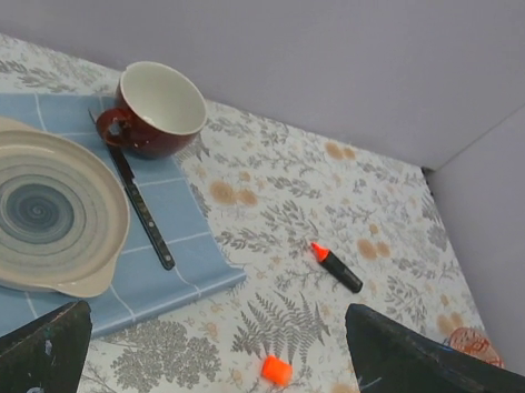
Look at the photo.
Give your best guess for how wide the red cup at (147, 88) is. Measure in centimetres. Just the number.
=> 10.0
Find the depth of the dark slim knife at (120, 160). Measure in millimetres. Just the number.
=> 534
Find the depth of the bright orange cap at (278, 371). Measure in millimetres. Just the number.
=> 496
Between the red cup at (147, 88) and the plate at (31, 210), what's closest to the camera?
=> plate
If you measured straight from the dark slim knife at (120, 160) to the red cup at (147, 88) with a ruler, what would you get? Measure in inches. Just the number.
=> 3.7
